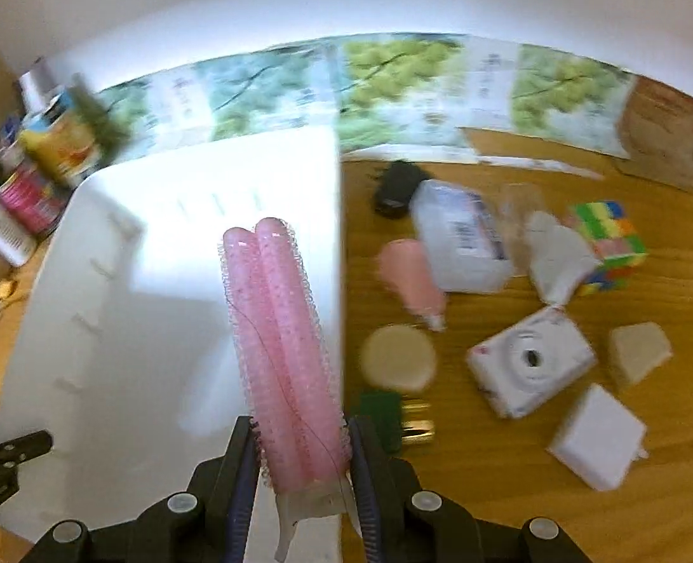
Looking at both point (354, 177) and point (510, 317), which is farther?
point (354, 177)

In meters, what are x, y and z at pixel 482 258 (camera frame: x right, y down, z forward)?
(0.099, -0.018, 0.274)

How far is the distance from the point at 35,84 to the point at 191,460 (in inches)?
18.27

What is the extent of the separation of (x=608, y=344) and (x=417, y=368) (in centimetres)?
17.1

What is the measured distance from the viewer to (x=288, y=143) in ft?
1.025

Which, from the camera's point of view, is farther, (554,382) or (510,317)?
(510,317)

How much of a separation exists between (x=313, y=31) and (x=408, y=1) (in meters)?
0.107

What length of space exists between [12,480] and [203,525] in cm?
20.4

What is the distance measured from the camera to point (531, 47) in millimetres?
346

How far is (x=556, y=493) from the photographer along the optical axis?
0.215m

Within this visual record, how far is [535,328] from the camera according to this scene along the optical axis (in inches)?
10.18

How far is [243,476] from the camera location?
8.4 centimetres

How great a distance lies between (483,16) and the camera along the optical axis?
329 millimetres

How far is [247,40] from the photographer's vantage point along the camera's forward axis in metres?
0.370

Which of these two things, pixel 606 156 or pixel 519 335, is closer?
pixel 519 335

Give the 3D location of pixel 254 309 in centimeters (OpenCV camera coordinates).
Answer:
(-2.7, 0.8, 11.3)

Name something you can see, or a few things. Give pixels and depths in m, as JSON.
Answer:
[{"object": "pink roller", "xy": [284, 348], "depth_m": 0.112}, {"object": "tray", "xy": [147, 323], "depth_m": 0.313}]

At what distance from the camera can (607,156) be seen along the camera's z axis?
0.391 meters
